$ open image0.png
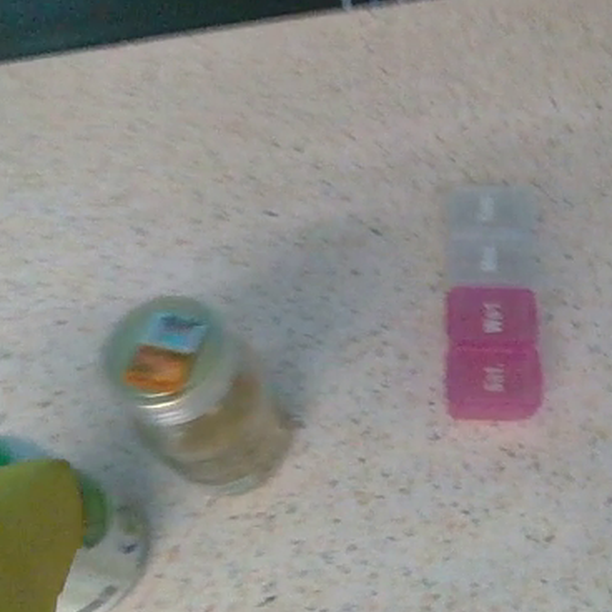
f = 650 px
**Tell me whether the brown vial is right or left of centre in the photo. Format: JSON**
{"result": "left"}

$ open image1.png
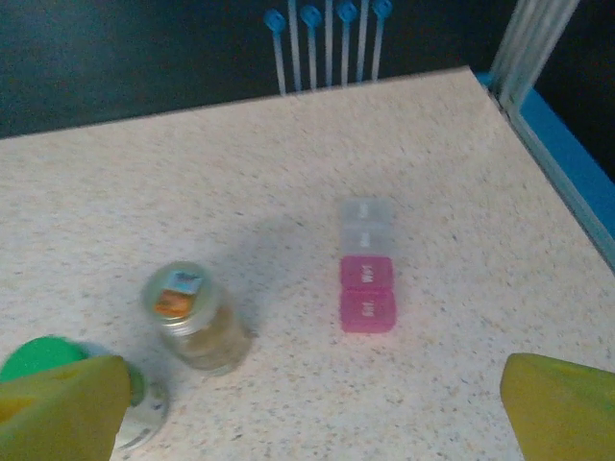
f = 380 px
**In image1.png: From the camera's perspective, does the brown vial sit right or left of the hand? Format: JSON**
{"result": "left"}

